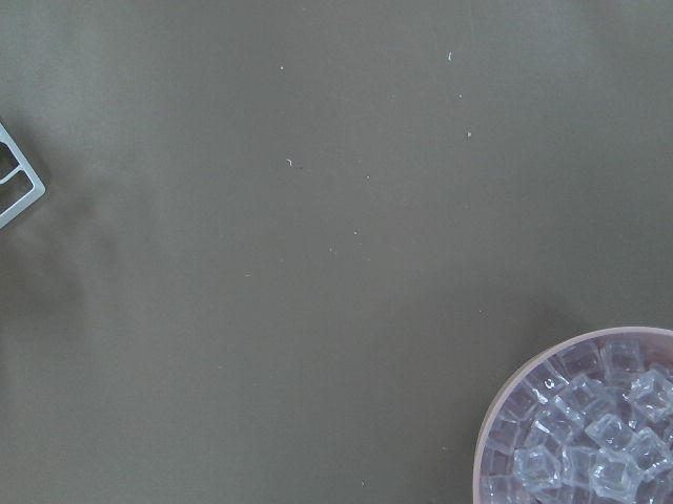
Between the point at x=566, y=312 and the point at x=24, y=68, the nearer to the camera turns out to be the point at x=566, y=312.
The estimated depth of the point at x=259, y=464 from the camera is 400 mm.
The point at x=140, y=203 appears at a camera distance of 434 mm.
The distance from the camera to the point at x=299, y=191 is 422 mm.
